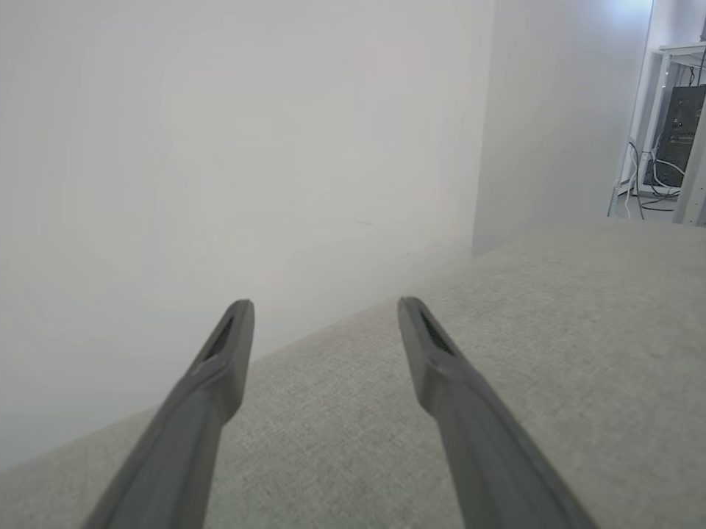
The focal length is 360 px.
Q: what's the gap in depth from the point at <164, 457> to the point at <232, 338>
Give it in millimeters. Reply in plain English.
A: 27 millimeters farther.
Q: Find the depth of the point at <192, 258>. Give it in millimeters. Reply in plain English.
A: Somewhere near 319 millimeters.
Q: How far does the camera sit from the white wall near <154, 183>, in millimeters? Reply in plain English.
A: 279 millimeters, roughly.
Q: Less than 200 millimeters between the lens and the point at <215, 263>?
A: no
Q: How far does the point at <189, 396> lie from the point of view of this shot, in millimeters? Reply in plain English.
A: Looks like 70 millimeters.
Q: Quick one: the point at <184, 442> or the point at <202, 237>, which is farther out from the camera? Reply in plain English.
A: That would be the point at <202, 237>.
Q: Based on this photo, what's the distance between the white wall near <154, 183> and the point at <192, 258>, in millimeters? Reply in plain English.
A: Estimated: 73 millimeters.
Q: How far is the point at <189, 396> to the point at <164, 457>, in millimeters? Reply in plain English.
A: Straight line: 13 millimeters.
